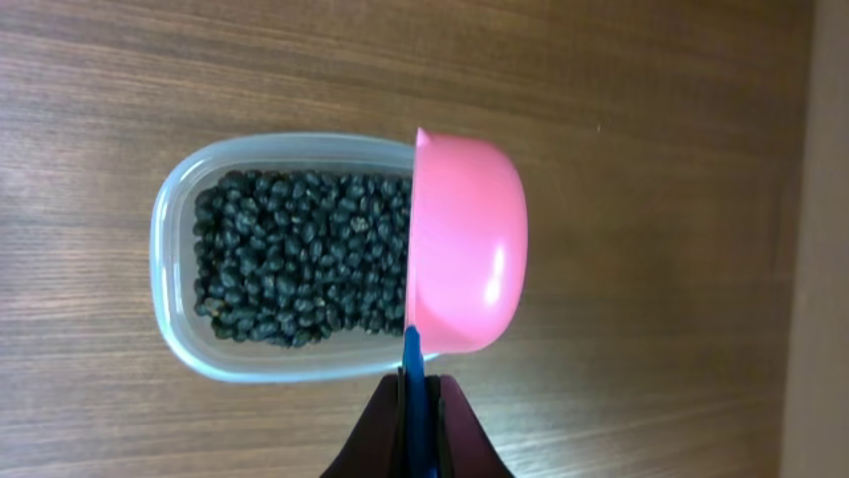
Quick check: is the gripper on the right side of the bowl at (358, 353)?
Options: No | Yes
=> Yes
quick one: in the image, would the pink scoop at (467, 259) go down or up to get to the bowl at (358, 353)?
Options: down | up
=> down
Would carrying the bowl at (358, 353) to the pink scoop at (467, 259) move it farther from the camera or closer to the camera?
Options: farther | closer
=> closer
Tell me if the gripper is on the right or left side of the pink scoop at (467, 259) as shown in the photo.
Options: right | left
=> left
